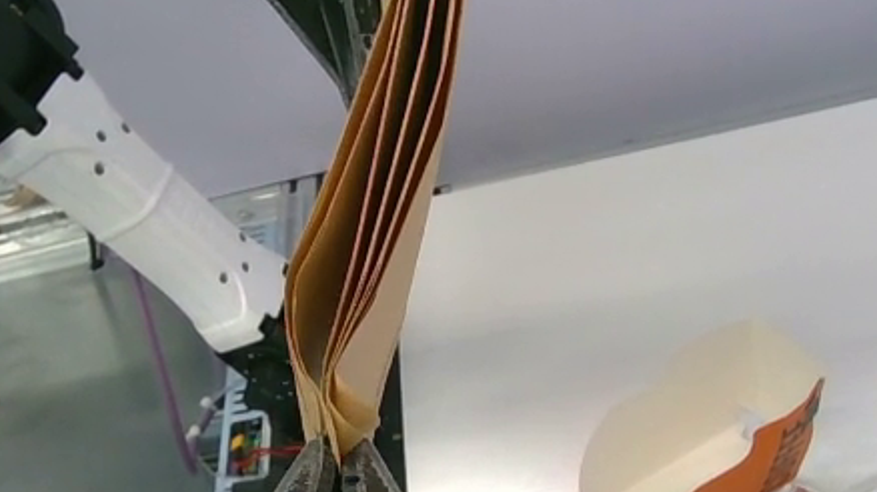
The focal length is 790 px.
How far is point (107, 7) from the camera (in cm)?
69.9
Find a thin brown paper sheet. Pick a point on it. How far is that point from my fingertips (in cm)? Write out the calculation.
Where the fingertips would meet: at (340, 455), depth ≈ 14.9 cm
Thin brown paper sheet: at (353, 263), depth ≈ 12.5 cm
Forward = object depth - fingertip depth = 12.5 - 14.9 = -2.4 cm
Right of the fingertips ≈ 0.3 cm
Down from the fingertips ≈ -3.4 cm
Straight-line distance = √(forward² + right² + down²) = √((-2.4)² + 0.3² + (-3.4)²) = 4.2 cm
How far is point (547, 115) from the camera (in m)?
0.80
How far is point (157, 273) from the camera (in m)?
0.50
